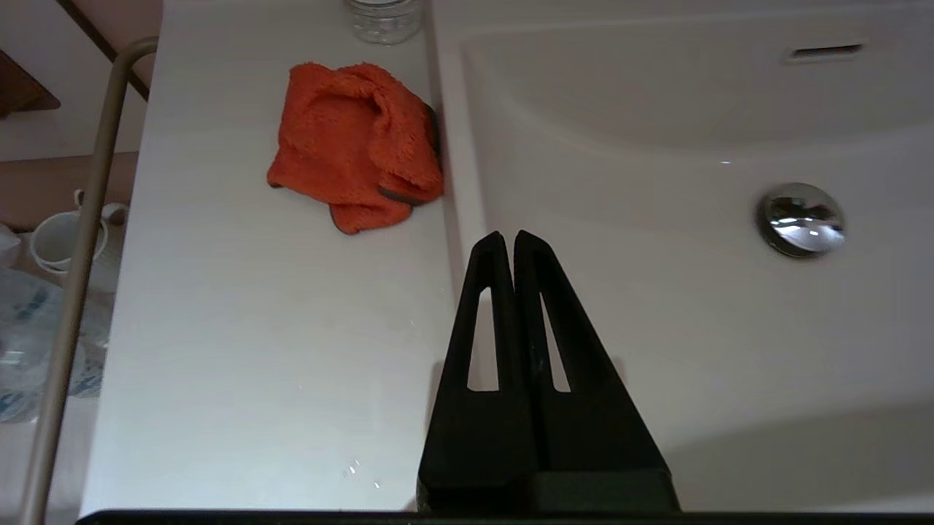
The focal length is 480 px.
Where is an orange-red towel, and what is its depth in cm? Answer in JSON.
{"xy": [357, 144], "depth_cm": 31.8}
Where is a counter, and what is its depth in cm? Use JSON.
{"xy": [255, 329], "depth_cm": 30.5}
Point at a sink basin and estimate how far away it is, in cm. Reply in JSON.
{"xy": [657, 292], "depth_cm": 37.9}
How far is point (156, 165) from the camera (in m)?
0.349
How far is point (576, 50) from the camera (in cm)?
36.4
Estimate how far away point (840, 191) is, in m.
0.418
